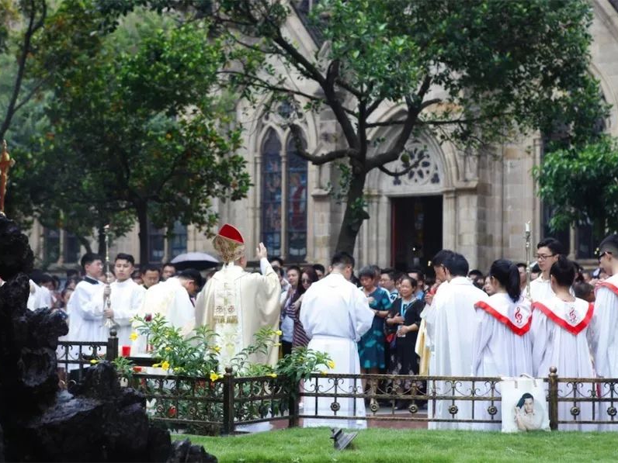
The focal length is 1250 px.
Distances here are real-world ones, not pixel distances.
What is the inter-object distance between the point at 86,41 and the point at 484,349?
13782 mm

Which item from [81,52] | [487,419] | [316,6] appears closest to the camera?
[487,419]

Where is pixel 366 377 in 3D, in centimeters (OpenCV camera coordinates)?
(52, 133, 1141)

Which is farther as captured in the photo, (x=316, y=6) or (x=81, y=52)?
(x=81, y=52)

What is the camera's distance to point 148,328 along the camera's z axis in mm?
12058

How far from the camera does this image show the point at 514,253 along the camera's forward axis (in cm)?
2632

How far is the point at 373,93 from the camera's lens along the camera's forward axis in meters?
17.8

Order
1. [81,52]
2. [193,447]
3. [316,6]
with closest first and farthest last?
1. [193,447]
2. [316,6]
3. [81,52]

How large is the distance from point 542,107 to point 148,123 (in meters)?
8.97

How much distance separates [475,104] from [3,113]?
11.4m

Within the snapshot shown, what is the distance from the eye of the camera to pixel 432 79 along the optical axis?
20115mm

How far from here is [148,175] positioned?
84.1 feet

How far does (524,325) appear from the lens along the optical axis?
12.4 meters

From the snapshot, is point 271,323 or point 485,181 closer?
point 271,323

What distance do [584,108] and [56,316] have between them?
47.3 ft

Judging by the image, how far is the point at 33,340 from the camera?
24.8 ft

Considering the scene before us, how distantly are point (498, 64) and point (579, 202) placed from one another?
371 cm

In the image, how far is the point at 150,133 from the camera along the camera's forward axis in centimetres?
2502

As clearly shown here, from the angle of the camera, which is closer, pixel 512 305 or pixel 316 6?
pixel 512 305

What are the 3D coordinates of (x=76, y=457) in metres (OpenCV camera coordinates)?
(-1.40, 1.36, 7.54)

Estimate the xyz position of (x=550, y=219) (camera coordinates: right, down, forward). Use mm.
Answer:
(4698, -241, 24279)

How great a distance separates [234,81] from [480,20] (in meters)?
3.98

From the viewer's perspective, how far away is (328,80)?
63.1ft
